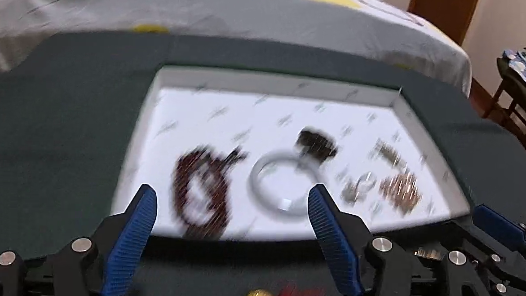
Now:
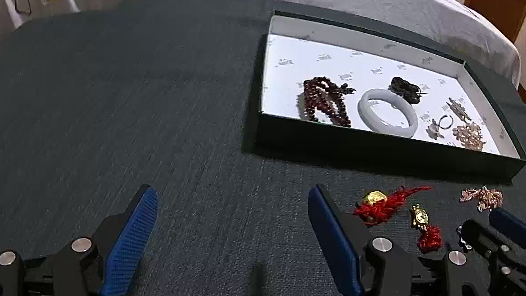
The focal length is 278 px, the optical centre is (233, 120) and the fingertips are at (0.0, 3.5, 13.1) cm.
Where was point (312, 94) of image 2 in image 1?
[185, 175]
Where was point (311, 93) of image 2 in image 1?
[184, 175]
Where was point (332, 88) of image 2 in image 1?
[215, 161]
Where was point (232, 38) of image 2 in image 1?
[120, 98]
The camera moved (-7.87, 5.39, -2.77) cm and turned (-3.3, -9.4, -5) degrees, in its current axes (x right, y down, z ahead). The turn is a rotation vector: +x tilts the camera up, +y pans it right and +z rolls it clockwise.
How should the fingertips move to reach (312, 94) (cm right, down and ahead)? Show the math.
Same point in image 1: (185, 175)
Lens distortion: small
Without the rotation = (185, 175) rotated by (3.3, 9.4, 5) degrees = (227, 155)
Shift in x = 227 - 312 = -85 px
Pixels from centre = 227 - 233 = -6 px
Depth = (focal length * move right - pixels from centre * move ahead) / shift = (278 * (-7.87) - (-6) * (-2.77)) / (-85) = (-2187.86 - 16.62) / (-85) = -2204.48 / (-85) = 25.9 cm
Right of the camera ≈ 7.7 cm
Down from the camera ≈ -2.6 cm
From the fingertips = (right, down, depth) - fingertips = (7.7, -2.6, 25.9) - (0.0, 3.5, 13.1) = (7.7, -6.1, 12.8) cm
Between the fingers? no
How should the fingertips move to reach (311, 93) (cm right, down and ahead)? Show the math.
Same point in image 1: (184, 175)
Lens distortion: small
Without the rotation = (184, 175) rotated by (3.3, 9.4, 5) degrees = (227, 155)
Shift in x = 227 - 311 = -84 px
Pixels from centre = 227 - 233 = -6 px
Depth = (focal length * move right - pixels from centre * move ahead) / shift = (278 * (-7.87) - (-6) * (-2.77)) / (-84) = (-2187.86 - 16.62) / (-84) = -2204.48 / (-84) = 26.2 cm
Right of the camera ≈ 7.7 cm
Down from the camera ≈ -2.6 cm
From the fingertips = (right, down, depth) - fingertips = (7.7, -2.6, 26.2) - (0.0, 3.5, 13.1) = (7.7, -6.1, 13.1) cm
Between the fingers? no
